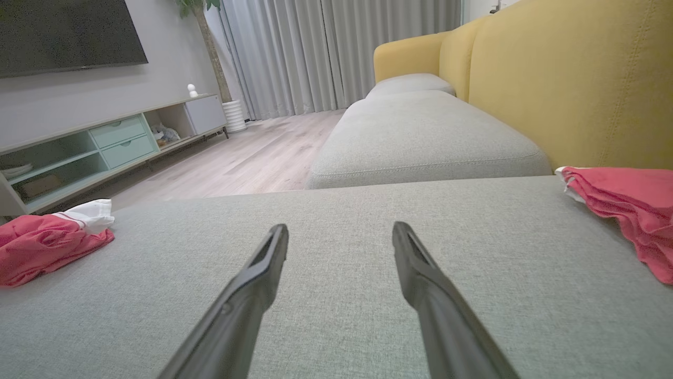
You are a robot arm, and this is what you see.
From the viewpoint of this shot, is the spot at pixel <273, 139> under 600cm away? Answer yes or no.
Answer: Yes
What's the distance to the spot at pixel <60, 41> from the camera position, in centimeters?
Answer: That's 166.7cm.
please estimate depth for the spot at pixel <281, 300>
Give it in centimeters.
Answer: 22.4cm, roughly.
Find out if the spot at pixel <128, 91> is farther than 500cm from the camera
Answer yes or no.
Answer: No
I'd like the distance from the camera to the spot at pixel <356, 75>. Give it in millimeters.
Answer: 3333mm from the camera.
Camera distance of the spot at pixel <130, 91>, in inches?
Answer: The depth is 87.9in.
